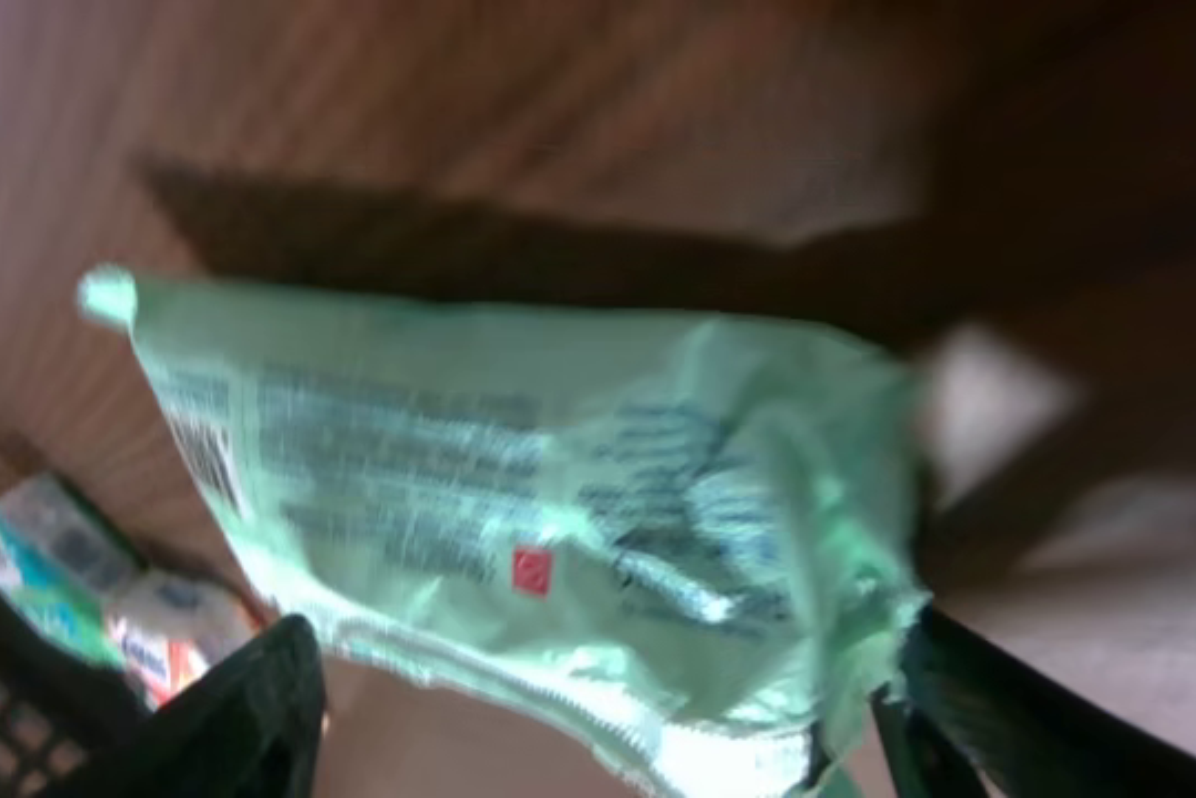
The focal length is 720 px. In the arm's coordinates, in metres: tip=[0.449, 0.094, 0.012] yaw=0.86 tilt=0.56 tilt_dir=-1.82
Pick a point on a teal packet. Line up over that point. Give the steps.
Teal packet: pixel (565, 506)
Going straight down, the gripper lands at: (570, 660)
Gap right in the image ~ -0.002 m
Gap up in the image ~ 0.026 m
Image right, in the arm's axes = (cos(yaw), sin(yaw)) = (cos(0.86), sin(0.86)) = (0.652, 0.758)
Image up, in the arm's axes = (-sin(yaw), cos(yaw)) = (-0.758, 0.652)
Move = gap right * image right + gap up * image up = -0.002 * (0.652, 0.758) + 0.026 * (-0.758, 0.652) = (-0.021, 0.015) m
New position = tip + move = (0.449, 0.094) + (-0.021, 0.015) = (0.428, 0.109) m
Distance to move = sqrt((-0.021)**2 + 0.015**2) = 0.026 m
Lined up before the move (within 0.02 m)? 0.026 >= 0.02, so no
